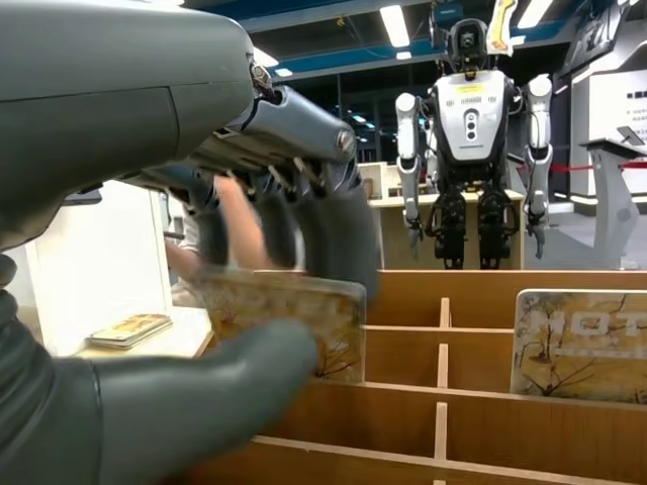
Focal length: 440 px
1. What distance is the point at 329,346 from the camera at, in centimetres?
~13.2 cm.
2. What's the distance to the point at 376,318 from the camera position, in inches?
~7.2 in.
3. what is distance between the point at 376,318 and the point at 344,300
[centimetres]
~6.7 cm.
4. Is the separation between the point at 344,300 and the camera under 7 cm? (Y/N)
N.
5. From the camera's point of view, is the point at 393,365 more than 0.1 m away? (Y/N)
Y.
